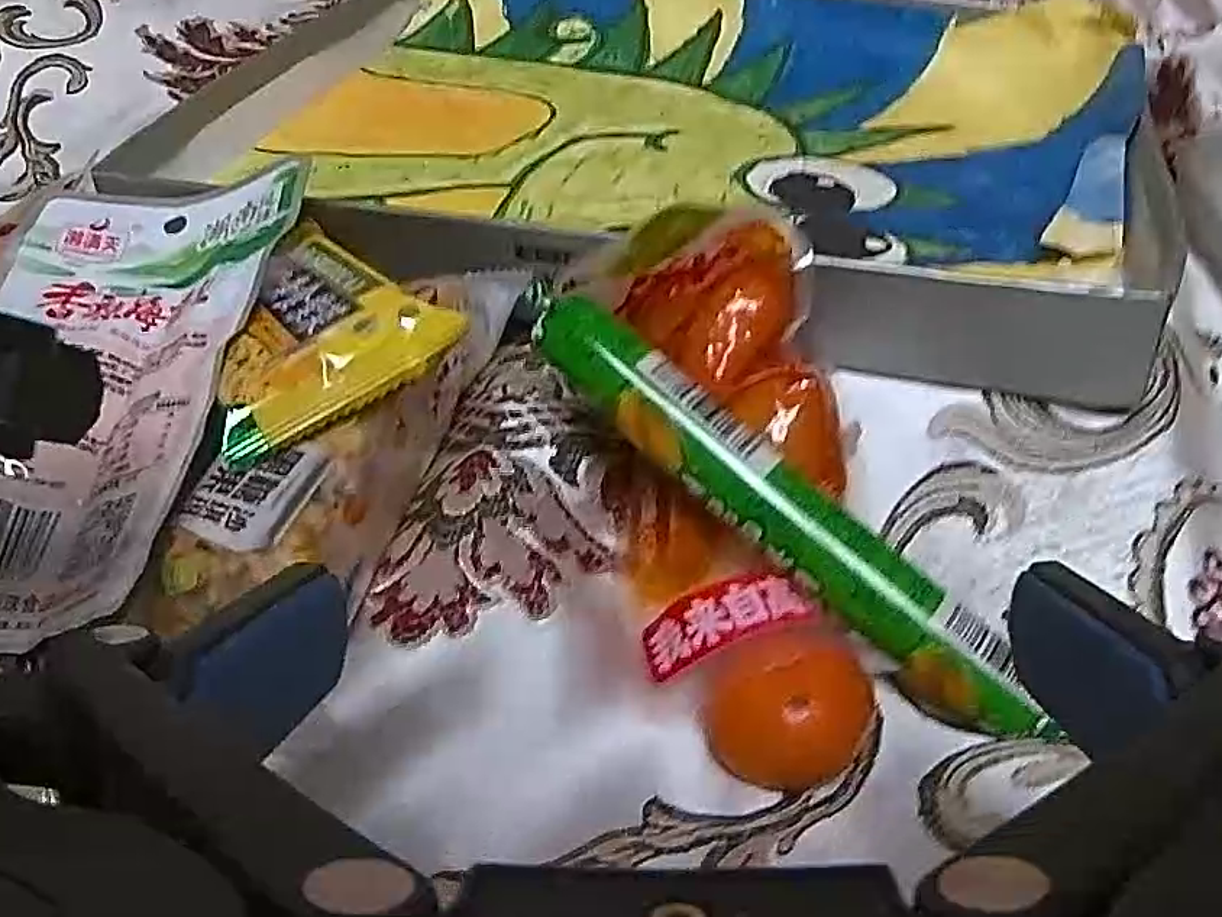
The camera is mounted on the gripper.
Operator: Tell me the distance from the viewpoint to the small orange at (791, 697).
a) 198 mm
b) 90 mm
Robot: a)
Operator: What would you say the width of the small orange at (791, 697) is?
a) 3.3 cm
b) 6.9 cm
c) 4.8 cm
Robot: a)
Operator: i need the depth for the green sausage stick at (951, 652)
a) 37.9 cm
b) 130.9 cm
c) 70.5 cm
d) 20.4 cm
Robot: d)
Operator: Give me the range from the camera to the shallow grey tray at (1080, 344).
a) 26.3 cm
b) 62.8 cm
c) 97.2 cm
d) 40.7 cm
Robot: a)
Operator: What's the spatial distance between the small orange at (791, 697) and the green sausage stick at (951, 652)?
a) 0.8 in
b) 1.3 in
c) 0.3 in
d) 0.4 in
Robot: b)
